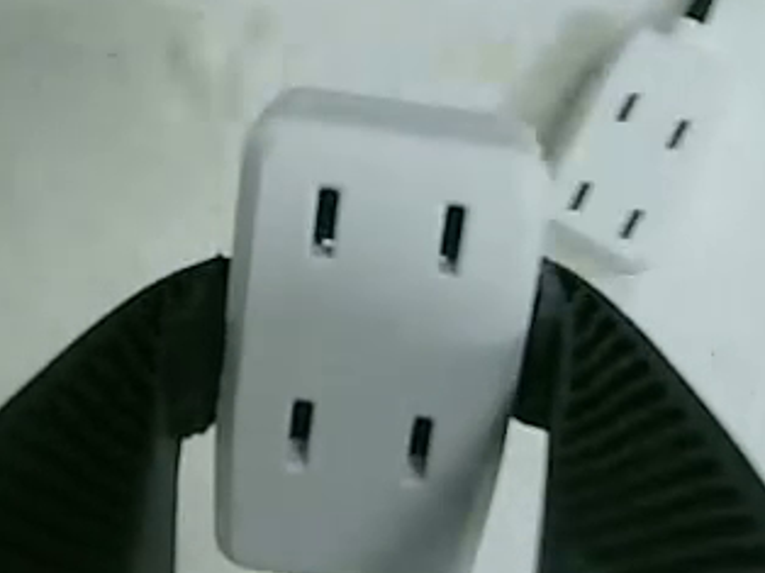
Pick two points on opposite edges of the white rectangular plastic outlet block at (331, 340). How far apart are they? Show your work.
Physical size ≈ 3.3 cm
Opposite edges: (227, 326), (519, 365)
Size in the image = √((519 - 227)² + (365 - 326)²) = 295 px
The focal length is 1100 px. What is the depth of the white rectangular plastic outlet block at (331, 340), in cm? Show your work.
Distance from the camera = focal length × physical size / size in the image = 1100 × 3.3 / 295 = 12.3 cm
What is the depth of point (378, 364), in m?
0.123
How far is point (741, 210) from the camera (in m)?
0.249
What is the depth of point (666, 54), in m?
0.231
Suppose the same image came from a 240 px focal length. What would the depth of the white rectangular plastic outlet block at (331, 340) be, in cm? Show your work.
Distance from the camera = focal length × physical size / size in the image = 240 × 3.3 / 295 = 2.7 cm
